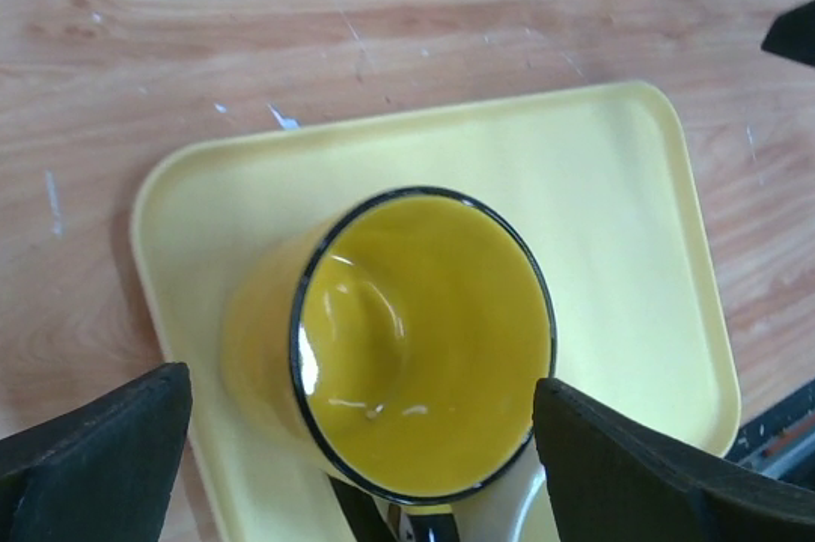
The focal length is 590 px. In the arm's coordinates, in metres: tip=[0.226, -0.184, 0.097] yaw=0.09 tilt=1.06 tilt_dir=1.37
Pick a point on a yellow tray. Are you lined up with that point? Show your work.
Yellow tray: pixel (585, 169)
Spot straight below the gripper: (258, 379)
Offset right in the image ≈ 0.175 m
Offset up in the image ≈ 0.115 m
Image right, in the arm's axes = (cos(yaw), sin(yaw)) = (cos(0.09), sin(0.09)) = (0.996, 0.090)
Image up, in the arm's axes = (-sin(yaw), cos(yaw)) = (-0.090, 0.996)
Move = offset right × image right + offset up × image up = 0.175 × (0.996, 0.090) + 0.115 × (-0.090, 0.996) = (0.164, 0.130) m
Goal = tip + move = (0.226, -0.184) + (0.164, 0.130) = (0.390, -0.054) m
Distance to move = √(0.164² + 0.130²) = 0.209 m
Lined up (within 0.02 m)? 0.209 ≥ 0.02, so no
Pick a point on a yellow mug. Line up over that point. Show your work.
Yellow mug: pixel (390, 336)
Spot straight below the gripper: (258, 379)
Offset right in the image ≈ 0.051 m
Offset up in the image ≈ 0.019 m
Image right, in the arm's axes = (cos(yaw), sin(yaw)) = (cos(0.09), sin(0.09)) = (0.996, 0.090)
Image up, in the arm's axes = (-sin(yaw), cos(yaw)) = (-0.090, 0.996)
Move = offset right × image right + offset up × image up = 0.051 × (0.996, 0.090) + 0.019 × (-0.090, 0.996) = (0.049, 0.024) m
Goal = tip + move = (0.226, -0.184) + (0.049, 0.024) = (0.275, -0.160) m
Distance to move = √(0.049² + 0.024²) = 0.055 m
Lined up to begin with (within 0.02 m)? 0.055 ≥ 0.02, so no
